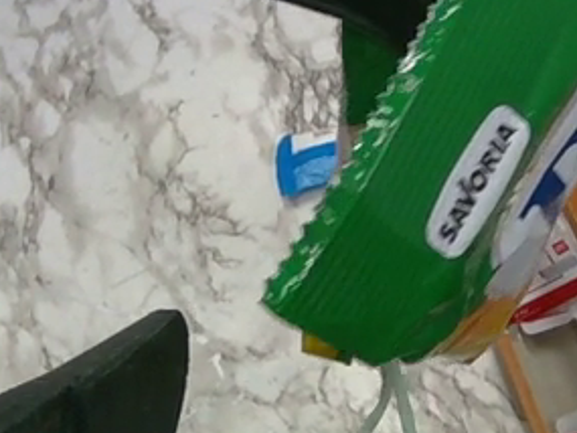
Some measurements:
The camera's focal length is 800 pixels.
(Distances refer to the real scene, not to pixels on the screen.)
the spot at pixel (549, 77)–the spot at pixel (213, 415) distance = 46.9 cm
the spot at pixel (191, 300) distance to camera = 59.9 cm
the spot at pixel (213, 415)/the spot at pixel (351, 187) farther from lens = The spot at pixel (213, 415)
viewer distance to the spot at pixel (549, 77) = 11.5 cm
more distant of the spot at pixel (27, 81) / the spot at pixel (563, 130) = The spot at pixel (27, 81)
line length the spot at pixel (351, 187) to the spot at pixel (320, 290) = 1.4 cm
